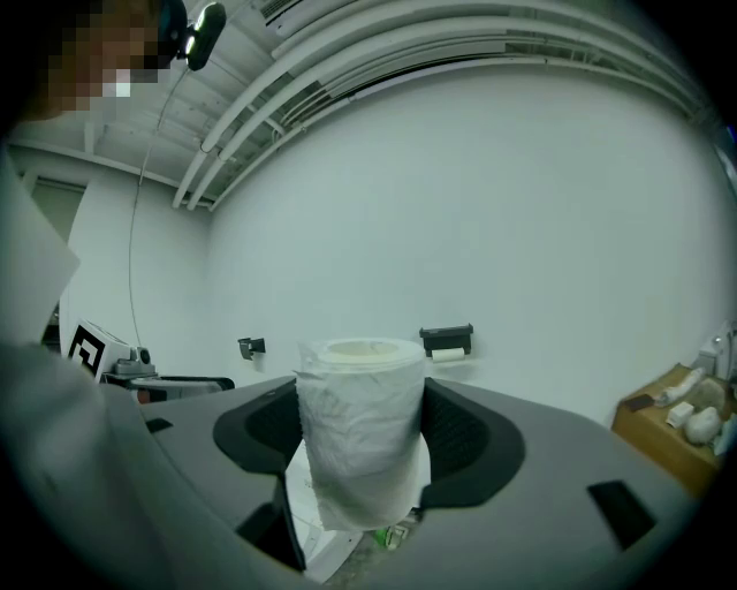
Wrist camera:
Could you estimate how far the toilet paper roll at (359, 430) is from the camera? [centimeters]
roughly 6.0 centimeters

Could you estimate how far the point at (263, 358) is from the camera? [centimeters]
roughly 107.4 centimeters

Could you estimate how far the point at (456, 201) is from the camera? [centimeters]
roughly 63.0 centimeters

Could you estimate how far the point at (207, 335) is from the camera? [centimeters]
roughly 155.6 centimeters

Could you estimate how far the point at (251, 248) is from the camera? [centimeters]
roughly 119.8 centimeters

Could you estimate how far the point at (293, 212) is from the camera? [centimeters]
roughly 101.8 centimeters

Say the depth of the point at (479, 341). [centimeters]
roughly 57.5 centimeters

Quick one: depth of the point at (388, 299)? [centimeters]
roughly 73.3 centimeters

